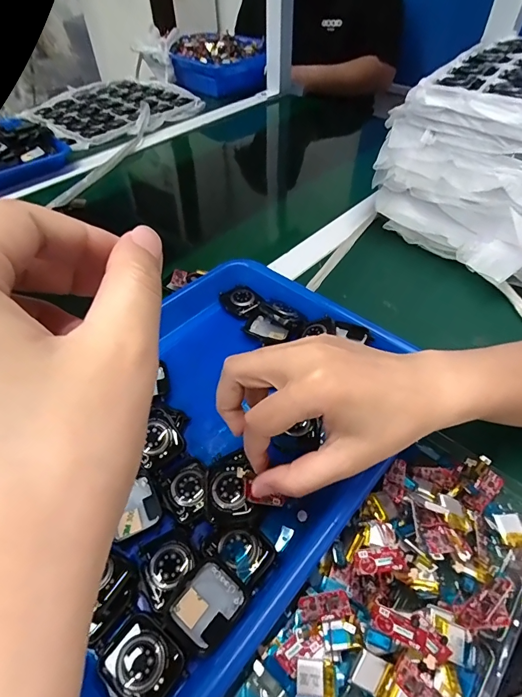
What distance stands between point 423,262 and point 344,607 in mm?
381

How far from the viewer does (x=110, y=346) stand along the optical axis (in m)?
0.101

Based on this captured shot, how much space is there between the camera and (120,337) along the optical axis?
10.4cm

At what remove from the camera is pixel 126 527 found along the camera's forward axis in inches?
10.55

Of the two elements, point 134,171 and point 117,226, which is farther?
point 117,226

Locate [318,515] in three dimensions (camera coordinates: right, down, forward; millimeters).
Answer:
(38, 111, 269)

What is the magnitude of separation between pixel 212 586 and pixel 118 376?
0.633 feet

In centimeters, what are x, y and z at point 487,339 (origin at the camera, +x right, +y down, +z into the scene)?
(22.9, -1.0, 41.0)

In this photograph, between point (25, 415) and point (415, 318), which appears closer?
point (25, 415)

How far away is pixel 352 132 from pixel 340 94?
7.04 inches

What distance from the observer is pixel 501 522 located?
28.2 centimetres

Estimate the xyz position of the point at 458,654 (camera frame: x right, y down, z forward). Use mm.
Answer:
(112, 173, 229)

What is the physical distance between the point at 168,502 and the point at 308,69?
3.413ft

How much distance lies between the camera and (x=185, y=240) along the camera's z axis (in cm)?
215.1

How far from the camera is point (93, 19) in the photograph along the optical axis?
164.4 centimetres

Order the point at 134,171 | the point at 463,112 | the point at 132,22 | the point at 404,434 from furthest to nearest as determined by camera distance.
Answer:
the point at 134,171
the point at 132,22
the point at 463,112
the point at 404,434

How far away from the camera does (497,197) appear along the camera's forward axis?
1.352ft

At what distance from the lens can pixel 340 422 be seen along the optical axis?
214mm

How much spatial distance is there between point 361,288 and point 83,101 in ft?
2.593

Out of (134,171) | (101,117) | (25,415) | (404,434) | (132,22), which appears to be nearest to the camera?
(25,415)

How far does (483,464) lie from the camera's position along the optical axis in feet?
0.986

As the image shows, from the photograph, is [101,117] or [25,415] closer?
[25,415]

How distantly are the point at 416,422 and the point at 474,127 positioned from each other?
0.347 meters
